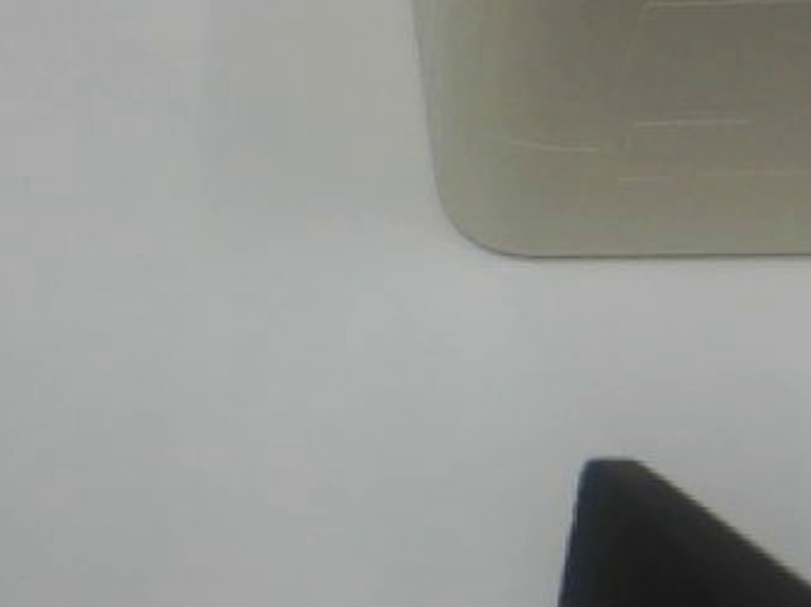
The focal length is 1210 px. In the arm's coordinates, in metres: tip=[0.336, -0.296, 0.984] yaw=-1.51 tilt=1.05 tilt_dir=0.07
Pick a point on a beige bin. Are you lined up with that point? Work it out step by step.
Beige bin: pixel (714, 6)
Where the gripper would land if it went straight down: below the picture
Offset right in the picture ≈ 0.125 m
Offset up in the picture ≈ 0.187 m
Picture right, in the arm's axes = (cos(yaw), sin(yaw)) = (cos(-1.51), sin(-1.51)) = (0.061, -0.998)
Picture up, in the arm's axes = (-sin(yaw), cos(yaw)) = (0.998, 0.061)
Move = offset right · picture right + offset up · picture up = 0.125 · (0.061, -0.998) + 0.187 · (0.998, 0.061) = (0.194, -0.113) m
Target = tip + move = (0.336, -0.296) + (0.194, -0.113) = (0.530, -0.409) m
Length of the move = √(0.194² + (-0.113)²) = 0.225 m
Lined up (within 0.02 m)? 0.225 ≥ 0.02, so no
